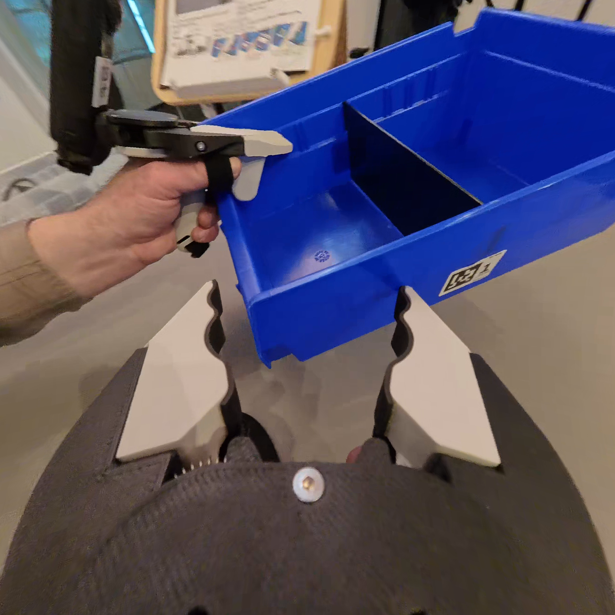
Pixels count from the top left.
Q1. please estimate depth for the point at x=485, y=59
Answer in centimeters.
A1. 23.4 cm.

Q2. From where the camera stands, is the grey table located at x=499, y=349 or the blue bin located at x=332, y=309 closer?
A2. The blue bin.

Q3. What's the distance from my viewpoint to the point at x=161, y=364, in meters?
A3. 0.080 m.

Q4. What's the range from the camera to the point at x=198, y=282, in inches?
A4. 14.6 in.

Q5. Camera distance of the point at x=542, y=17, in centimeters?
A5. 19.1 cm.

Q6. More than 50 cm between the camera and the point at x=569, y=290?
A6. No.

